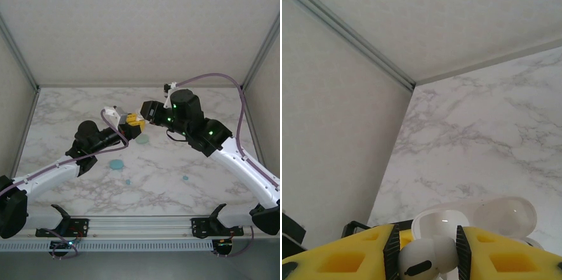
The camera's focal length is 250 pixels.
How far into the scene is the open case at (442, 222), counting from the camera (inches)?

4.9 inches

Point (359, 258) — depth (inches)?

2.7 inches

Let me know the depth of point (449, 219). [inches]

4.8 inches

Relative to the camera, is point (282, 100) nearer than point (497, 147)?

No

